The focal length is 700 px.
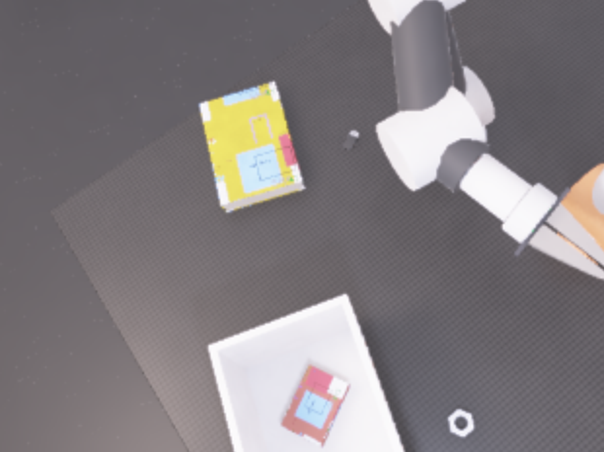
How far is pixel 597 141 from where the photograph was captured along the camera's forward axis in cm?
116.3

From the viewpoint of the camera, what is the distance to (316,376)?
1.083m

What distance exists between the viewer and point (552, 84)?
121.2 centimetres

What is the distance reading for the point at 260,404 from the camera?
1.111 meters

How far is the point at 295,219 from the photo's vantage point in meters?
1.207

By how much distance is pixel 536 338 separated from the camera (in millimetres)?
1076

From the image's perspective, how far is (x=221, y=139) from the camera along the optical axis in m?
1.245

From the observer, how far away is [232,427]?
3.084 ft
